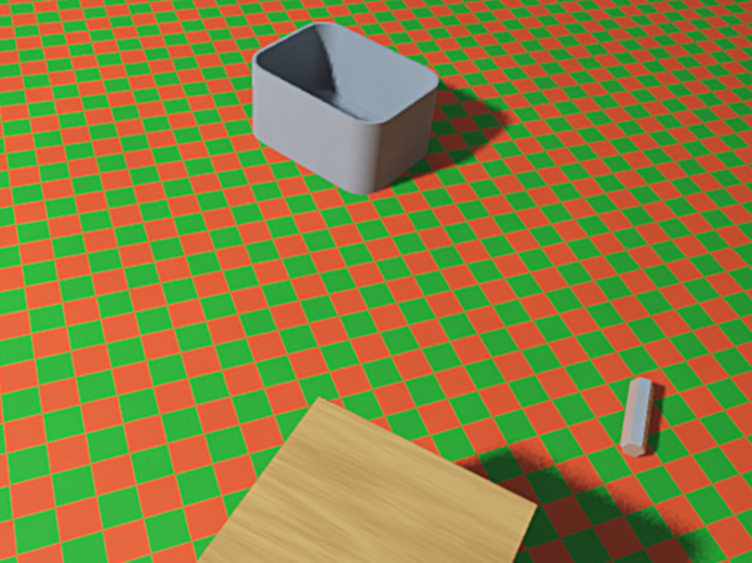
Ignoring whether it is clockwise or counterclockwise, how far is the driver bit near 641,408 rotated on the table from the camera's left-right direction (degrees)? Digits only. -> 71
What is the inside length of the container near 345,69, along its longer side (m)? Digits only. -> 0.078
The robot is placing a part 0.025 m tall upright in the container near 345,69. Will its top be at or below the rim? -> Yes.
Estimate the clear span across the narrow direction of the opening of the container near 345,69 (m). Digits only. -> 0.058
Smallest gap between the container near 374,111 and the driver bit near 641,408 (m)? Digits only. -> 0.151
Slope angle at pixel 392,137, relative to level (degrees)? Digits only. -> 90
